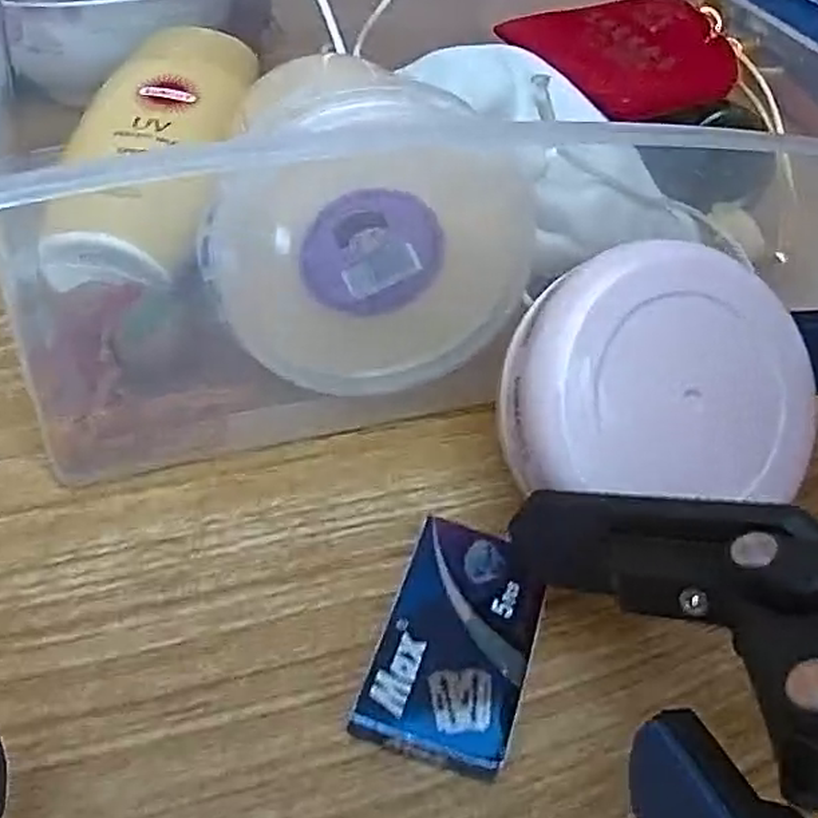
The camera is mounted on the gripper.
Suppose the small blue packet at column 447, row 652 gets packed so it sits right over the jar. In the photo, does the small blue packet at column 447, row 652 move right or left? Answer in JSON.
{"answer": "right"}
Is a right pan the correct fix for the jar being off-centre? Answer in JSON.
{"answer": "yes"}
